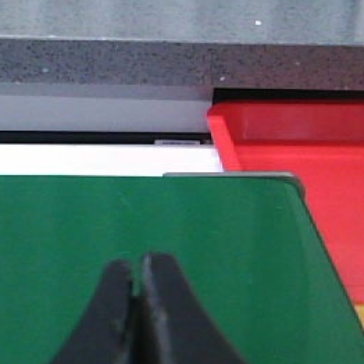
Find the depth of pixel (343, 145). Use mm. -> I'd say 566 mm.
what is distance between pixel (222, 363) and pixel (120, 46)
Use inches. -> About 17 in, straight-line.
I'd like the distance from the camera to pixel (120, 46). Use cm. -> Depth: 50 cm.
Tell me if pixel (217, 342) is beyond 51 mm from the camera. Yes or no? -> yes
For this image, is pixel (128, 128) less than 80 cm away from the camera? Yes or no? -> yes
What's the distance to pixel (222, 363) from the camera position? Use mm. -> Around 83 mm.
